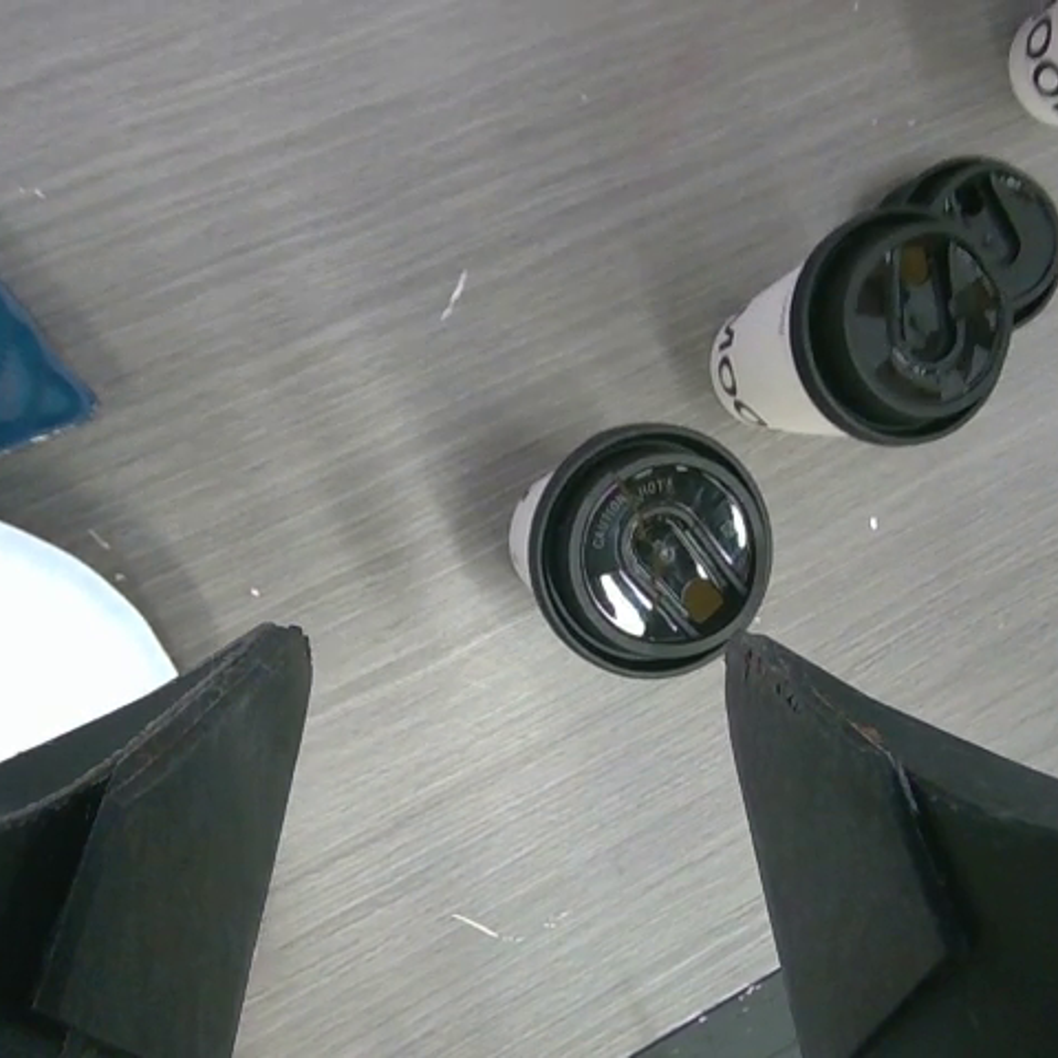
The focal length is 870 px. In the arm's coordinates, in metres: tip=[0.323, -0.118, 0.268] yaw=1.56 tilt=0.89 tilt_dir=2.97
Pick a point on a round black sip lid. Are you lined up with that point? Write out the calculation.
Round black sip lid: pixel (1008, 214)
Where the gripper would land, going straight down: (406, 573)
Gap right in the picture ≈ 0.277 m
Gap up in the picture ≈ 0.169 m
Picture right, in the arm's axes = (cos(yaw), sin(yaw)) = (cos(1.56), sin(1.56)) = (0.011, 1.000)
Picture up, in the arm's axes = (-sin(yaw), cos(yaw)) = (-1.000, 0.011)
Move = gap right × picture right + gap up × picture up = 0.277 × (0.011, 1.000) + 0.169 × (-1.000, 0.011) = (-0.166, 0.279) m
Target = tip + move = (0.323, -0.118) + (-0.166, 0.279) = (0.157, 0.161) m
Length of the move = √((-0.166)² + 0.279²) = 0.325 m
Lined up (within 0.02 m)? 0.325 ≥ 0.02, so no
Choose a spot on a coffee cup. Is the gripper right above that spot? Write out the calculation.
Coffee cup: pixel (876, 342)
Where the gripper would land, going straight down: (406, 573)
Gap right in the picture ≈ 0.155 m
Gap up in the picture ≈ 0.086 m
Picture right, in the arm's axes = (cos(yaw), sin(yaw)) = (cos(1.56), sin(1.56)) = (0.011, 1.000)
Picture up, in the arm's axes = (-sin(yaw), cos(yaw)) = (-1.000, 0.011)
Move = gap right × picture right + gap up × picture up = 0.155 × (0.011, 1.000) + 0.086 × (-1.000, 0.011) = (-0.084, 0.156) m
Target = tip + move = (0.323, -0.118) + (-0.084, 0.156) = (0.239, 0.038) m
Length of the move = √((-0.084)² + 0.156²) = 0.177 m
Lined up (within 0.02 m)? 0.177 ≥ 0.02, so no
